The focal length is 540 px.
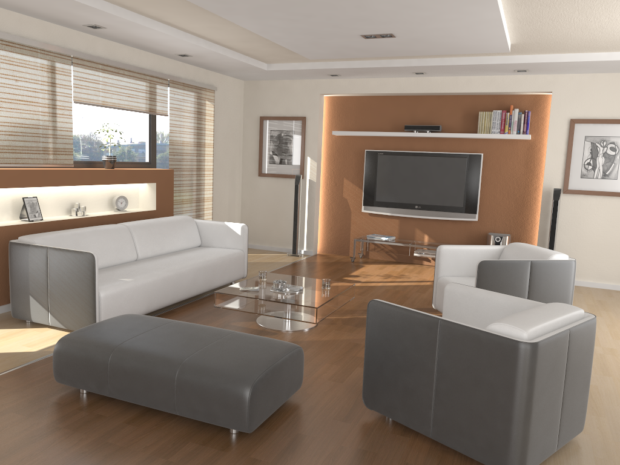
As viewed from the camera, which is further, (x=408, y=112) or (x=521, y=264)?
(x=408, y=112)

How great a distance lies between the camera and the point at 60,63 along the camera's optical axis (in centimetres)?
494

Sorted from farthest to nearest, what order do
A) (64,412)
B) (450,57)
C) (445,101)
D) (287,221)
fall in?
(287,221)
(445,101)
(450,57)
(64,412)

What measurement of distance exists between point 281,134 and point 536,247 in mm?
4264

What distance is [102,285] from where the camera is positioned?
4.04 metres

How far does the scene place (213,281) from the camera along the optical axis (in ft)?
17.4

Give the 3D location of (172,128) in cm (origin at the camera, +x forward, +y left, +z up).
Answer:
(654, 167, 126)

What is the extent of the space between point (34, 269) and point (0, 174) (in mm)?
940

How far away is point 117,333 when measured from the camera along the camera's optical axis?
3.10 m

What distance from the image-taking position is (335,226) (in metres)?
7.96

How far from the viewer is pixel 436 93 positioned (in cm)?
702

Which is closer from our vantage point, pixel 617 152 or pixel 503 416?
pixel 503 416

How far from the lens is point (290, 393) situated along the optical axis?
300 centimetres

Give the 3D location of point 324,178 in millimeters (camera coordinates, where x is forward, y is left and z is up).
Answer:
(7941, -210, 801)

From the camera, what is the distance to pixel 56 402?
2956 millimetres

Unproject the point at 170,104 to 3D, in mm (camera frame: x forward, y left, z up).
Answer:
(6454, 1678, 1539)

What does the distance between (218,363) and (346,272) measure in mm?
4112

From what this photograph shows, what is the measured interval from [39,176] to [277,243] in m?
3.89

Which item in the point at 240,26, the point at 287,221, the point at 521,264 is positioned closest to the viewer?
the point at 521,264

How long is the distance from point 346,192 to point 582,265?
127 inches

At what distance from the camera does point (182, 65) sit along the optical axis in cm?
663

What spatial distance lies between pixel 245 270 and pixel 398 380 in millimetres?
3377
